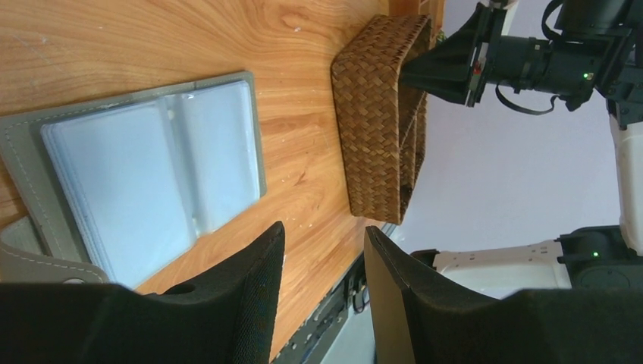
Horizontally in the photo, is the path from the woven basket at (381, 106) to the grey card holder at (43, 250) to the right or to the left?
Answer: Left
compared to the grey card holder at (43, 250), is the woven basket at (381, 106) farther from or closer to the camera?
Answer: Farther
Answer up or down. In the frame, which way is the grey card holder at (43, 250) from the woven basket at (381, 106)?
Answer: Down
